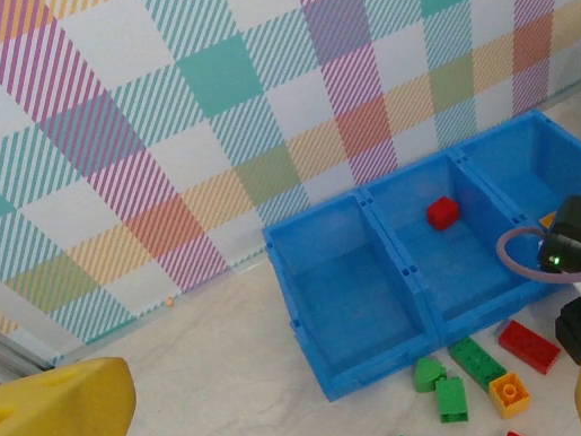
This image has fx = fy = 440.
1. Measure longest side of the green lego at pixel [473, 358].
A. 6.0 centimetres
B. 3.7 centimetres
A
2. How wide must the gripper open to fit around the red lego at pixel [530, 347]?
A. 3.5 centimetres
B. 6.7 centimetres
A
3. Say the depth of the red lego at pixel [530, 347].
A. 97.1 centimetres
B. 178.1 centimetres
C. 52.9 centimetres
C
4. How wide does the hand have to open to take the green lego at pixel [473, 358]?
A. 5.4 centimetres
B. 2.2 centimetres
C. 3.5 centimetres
C
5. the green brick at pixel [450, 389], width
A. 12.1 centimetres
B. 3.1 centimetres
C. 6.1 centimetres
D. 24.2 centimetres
B
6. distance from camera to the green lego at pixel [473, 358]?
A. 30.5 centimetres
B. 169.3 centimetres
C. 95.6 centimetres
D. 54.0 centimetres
D
